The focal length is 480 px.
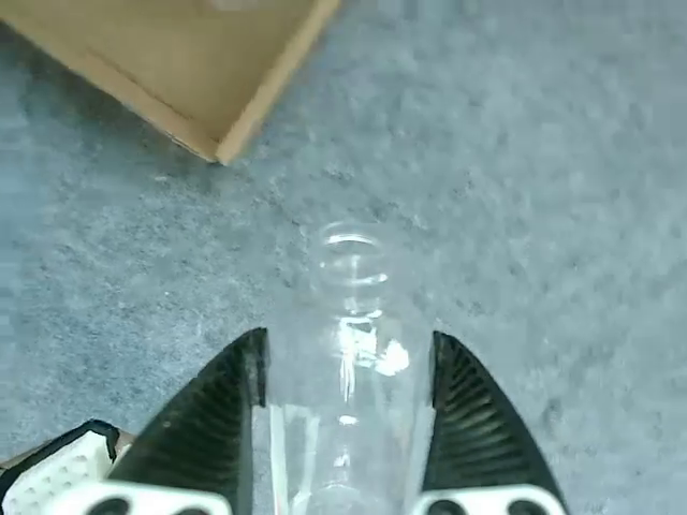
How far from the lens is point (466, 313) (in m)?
0.26

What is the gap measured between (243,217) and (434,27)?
126 millimetres

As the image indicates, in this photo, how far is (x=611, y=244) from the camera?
0.26m

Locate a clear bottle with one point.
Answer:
(350, 295)

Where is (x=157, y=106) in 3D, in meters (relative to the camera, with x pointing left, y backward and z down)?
(0.083, -0.204, -0.063)

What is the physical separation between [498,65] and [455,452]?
0.20 meters

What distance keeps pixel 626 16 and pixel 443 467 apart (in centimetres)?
24.2

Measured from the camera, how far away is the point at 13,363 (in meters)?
0.24

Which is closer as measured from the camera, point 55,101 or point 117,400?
point 55,101

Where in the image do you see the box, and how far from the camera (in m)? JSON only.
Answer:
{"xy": [181, 64], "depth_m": 0.215}

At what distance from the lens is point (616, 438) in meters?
0.29

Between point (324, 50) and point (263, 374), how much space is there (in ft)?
0.54

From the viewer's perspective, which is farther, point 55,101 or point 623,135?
point 623,135

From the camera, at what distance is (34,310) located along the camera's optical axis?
0.777 ft

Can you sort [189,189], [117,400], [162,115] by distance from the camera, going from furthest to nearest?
[117,400], [189,189], [162,115]

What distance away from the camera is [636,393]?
28.7cm

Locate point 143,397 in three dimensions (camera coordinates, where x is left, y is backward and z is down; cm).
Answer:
(11.1, -25.3, 7.3)

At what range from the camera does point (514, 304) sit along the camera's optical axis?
10.42 inches

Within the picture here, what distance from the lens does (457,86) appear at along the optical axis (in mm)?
232
